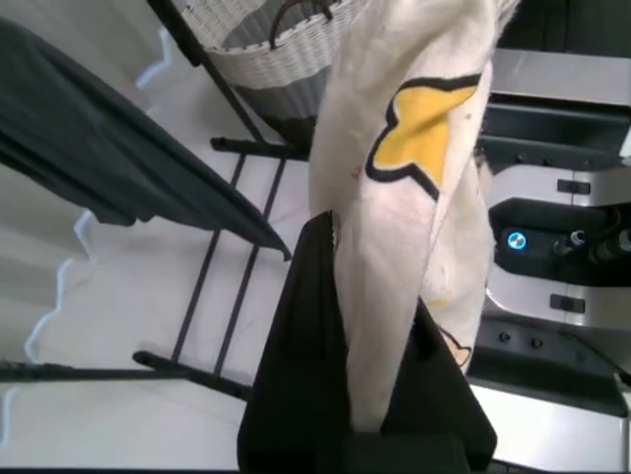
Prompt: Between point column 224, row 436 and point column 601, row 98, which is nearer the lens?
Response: That's point column 601, row 98.

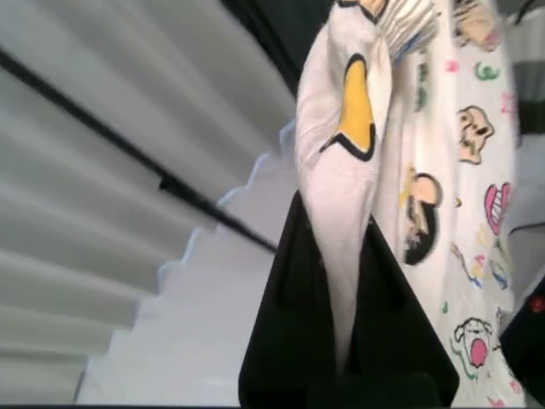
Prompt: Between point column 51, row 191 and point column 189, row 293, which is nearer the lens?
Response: That's point column 51, row 191.

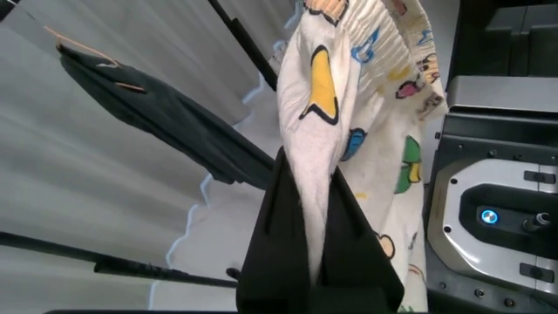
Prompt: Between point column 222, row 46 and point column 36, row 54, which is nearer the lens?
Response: That's point column 36, row 54.

